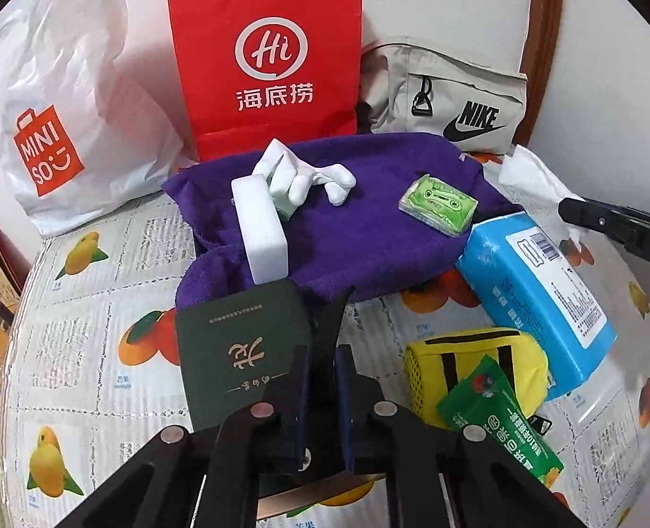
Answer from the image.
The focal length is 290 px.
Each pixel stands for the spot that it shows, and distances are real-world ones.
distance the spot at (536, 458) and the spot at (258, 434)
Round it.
20 cm.

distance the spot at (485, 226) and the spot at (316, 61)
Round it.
27 cm.

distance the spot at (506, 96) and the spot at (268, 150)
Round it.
43 cm.

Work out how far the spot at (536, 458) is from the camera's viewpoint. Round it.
13 cm.

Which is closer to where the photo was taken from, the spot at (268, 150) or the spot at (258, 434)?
The spot at (258, 434).

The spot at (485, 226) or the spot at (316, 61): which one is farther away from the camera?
The spot at (316, 61).

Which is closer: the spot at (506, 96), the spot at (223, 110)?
The spot at (223, 110).

